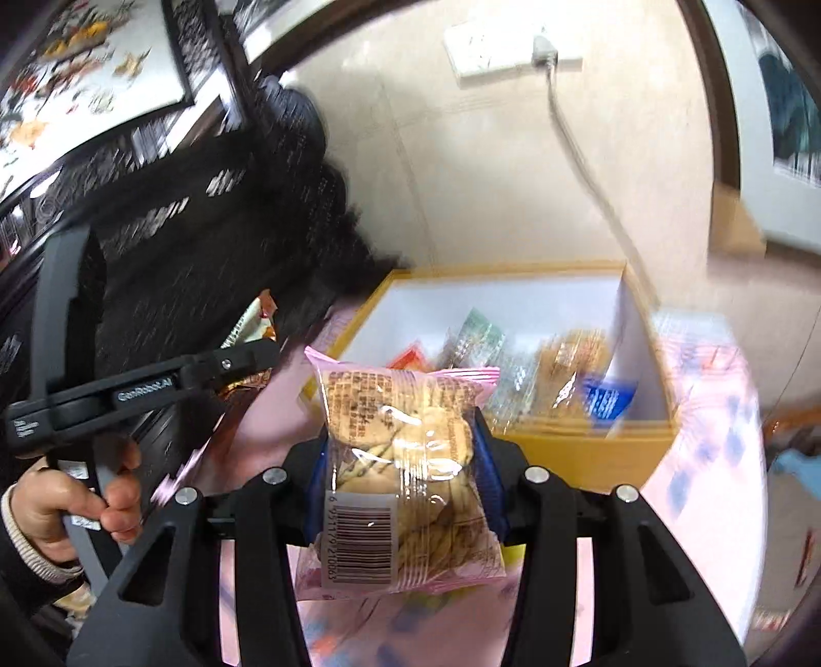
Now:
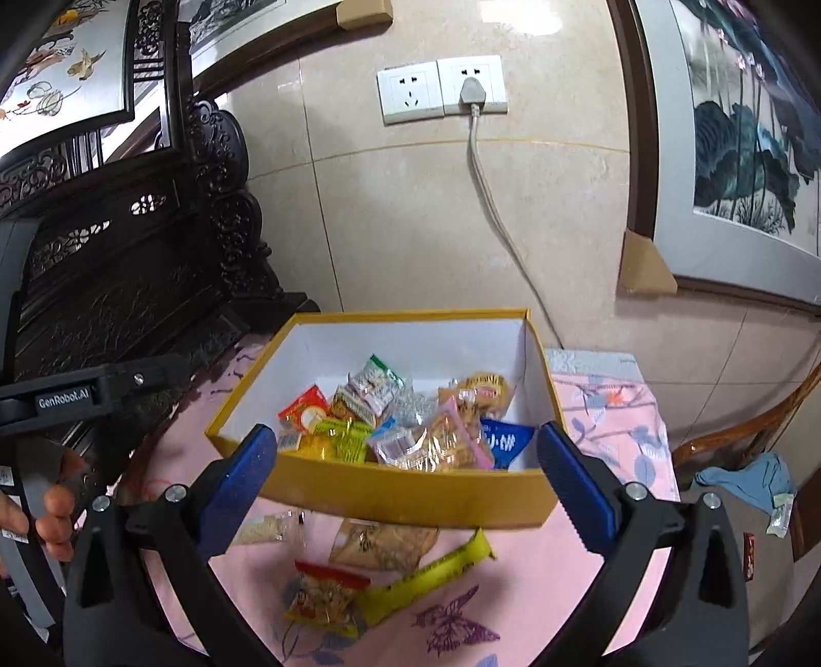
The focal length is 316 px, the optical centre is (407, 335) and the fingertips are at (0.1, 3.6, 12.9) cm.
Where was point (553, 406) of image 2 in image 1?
[658, 365]
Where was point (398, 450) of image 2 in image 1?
[505, 408]
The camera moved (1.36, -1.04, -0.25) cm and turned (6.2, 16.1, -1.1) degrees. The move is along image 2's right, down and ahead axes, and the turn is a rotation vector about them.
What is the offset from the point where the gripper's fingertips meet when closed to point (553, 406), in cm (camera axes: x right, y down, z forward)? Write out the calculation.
Match in image 1: (658, 365)
Lens distortion: too large to triangulate
Depth ≈ 24.8 cm
Right of the camera ≈ 12.6 cm
Down from the camera ≈ 6.1 cm
From the fingertips = (right, down, depth) - fingertips = (12.6, 6.1, 24.8) - (0.1, 3.6, 12.9) = (12.5, 2.5, 11.9) cm
If I closed now, would that point be between the fingertips? no
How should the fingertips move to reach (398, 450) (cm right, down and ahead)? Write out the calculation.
Match in image 1: (505, 408)
Lens distortion: too large to triangulate
Depth ≈ 26.8 cm
Right of the camera ≈ -0.8 cm
Down from the camera ≈ 10.2 cm
From the fingertips = (right, down, depth) - fingertips = (-0.8, 10.2, 26.8) - (0.1, 3.6, 12.9) = (-0.9, 6.6, 13.9) cm
If I closed now, would that point be between the fingertips? no
